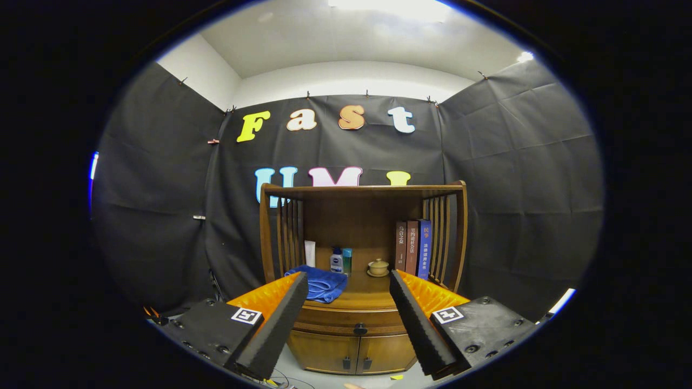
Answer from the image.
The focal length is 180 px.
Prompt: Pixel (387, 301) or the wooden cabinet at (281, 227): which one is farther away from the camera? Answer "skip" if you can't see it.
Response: The wooden cabinet at (281, 227)

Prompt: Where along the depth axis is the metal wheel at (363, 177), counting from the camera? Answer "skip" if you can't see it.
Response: skip

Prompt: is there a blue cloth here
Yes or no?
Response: Yes

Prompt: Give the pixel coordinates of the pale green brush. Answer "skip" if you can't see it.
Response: skip

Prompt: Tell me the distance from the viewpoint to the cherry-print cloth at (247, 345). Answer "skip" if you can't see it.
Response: skip

